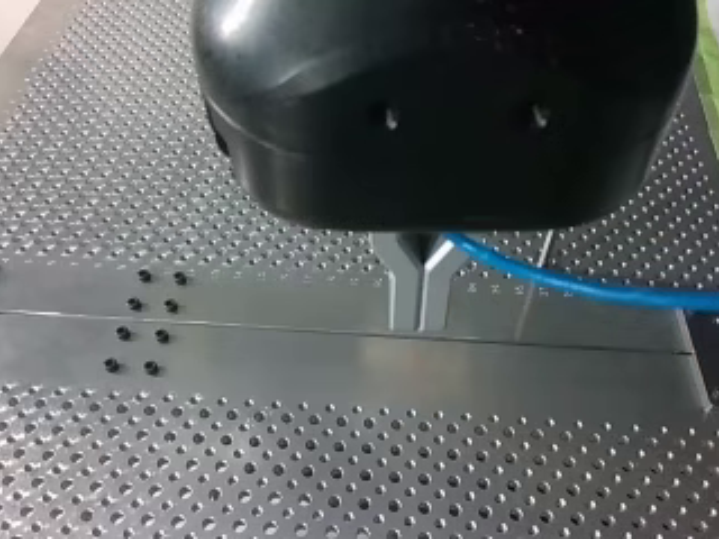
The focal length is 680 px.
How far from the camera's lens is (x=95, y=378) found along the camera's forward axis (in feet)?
1.685

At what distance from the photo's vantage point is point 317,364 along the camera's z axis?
20.55 inches

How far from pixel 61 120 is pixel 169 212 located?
0.627 ft

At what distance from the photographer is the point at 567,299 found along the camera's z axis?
1.861ft

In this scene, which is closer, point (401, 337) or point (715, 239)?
point (401, 337)

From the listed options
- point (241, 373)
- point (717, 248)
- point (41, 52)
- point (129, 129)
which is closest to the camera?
point (241, 373)

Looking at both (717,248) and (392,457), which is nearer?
(392,457)

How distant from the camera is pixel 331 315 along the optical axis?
1.819ft

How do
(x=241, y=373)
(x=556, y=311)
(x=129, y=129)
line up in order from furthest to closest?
(x=129, y=129) → (x=556, y=311) → (x=241, y=373)

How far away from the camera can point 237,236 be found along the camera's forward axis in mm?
613

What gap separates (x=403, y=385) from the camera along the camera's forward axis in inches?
20.14

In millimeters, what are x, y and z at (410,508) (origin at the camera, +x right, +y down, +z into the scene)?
(33, 158, 447)

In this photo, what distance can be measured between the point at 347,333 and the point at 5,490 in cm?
26.1

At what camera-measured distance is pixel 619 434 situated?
484 mm

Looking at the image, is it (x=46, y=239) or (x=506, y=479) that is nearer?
(x=506, y=479)

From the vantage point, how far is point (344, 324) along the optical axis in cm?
54.9

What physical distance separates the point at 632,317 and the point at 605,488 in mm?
156

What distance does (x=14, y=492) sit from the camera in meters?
0.455

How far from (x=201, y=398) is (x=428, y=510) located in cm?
18.3

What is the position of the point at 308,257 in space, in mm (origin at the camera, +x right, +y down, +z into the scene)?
(-44, -11, 598)

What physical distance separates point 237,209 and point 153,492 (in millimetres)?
272

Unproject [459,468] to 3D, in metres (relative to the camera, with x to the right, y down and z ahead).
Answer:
(0.069, 0.137, 0.466)

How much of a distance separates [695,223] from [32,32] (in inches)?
30.17
